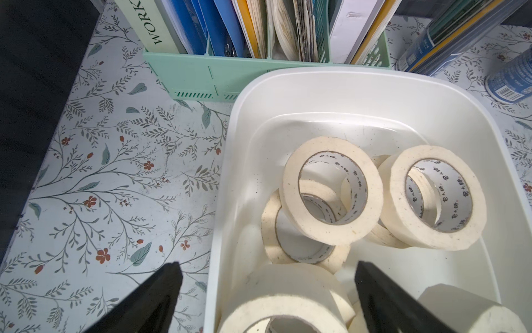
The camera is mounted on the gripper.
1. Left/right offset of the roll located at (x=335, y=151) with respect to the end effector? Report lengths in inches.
Right 3.3 inches
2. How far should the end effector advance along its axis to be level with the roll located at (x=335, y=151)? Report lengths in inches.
Around 5.7 inches
